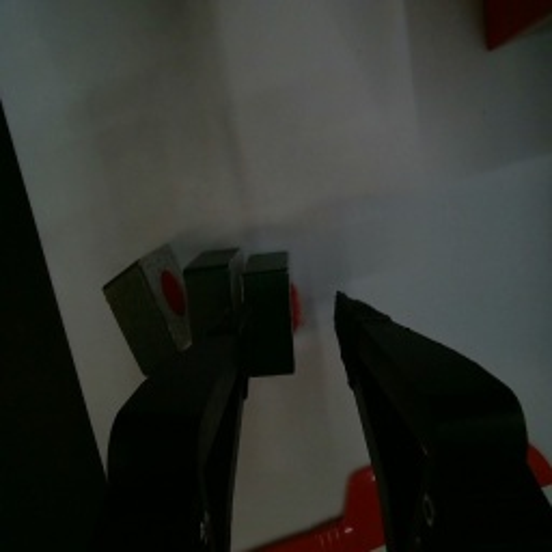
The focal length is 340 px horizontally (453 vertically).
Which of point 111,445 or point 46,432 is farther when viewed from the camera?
point 46,432

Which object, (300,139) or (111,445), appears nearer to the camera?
(111,445)

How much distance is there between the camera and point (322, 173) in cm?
17.9

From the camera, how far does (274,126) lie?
17.6cm

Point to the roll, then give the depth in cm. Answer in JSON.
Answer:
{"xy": [205, 302], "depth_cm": 15.4}

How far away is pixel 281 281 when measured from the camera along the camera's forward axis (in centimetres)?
15.2

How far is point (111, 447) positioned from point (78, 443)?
16.9 centimetres

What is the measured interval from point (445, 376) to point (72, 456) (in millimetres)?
220

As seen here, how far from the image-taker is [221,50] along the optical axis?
0.168 meters

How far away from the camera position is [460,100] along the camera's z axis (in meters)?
0.166

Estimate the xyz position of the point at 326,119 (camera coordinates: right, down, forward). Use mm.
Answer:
(25, -61, 174)

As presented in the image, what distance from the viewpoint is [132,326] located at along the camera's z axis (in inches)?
6.20

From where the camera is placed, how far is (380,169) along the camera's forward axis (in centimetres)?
17.7

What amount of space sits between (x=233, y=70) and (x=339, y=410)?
153mm

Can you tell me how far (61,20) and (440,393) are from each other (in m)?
0.209

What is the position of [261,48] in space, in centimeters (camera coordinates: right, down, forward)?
(-0.8, -8.5, 16.7)

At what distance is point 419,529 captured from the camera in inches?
3.23
